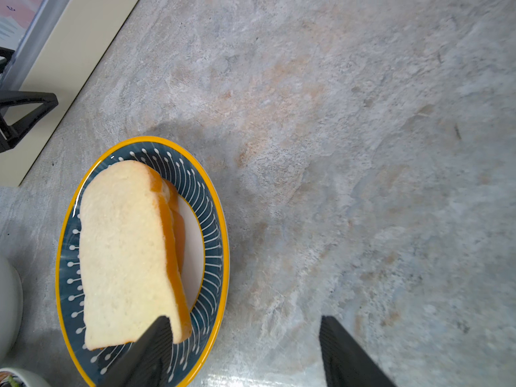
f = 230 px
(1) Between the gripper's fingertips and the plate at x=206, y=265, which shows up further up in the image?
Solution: the plate at x=206, y=265
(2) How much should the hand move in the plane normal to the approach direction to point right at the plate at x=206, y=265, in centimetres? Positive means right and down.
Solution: -3.6, 3.8
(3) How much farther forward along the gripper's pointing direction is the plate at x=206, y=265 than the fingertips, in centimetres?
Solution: 7.8
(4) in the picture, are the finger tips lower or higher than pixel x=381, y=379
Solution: higher
